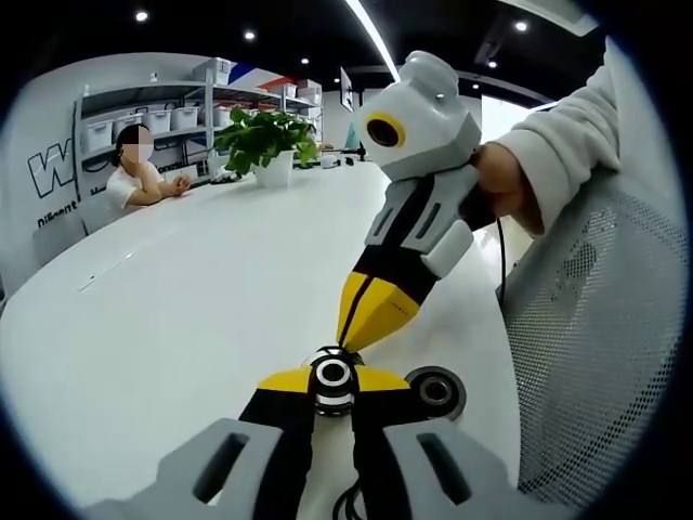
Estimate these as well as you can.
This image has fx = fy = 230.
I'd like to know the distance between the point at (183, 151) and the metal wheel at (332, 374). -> I get 122.1 inches.
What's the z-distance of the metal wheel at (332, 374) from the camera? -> Roughly 5.1 inches from the viewpoint.
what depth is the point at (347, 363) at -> Roughly 5.1 inches.
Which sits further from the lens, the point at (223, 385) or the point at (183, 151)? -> The point at (183, 151).
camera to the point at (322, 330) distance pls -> Somewhere near 7.1 inches.
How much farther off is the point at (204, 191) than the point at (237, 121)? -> The point at (204, 191) is farther by 9.2 inches.
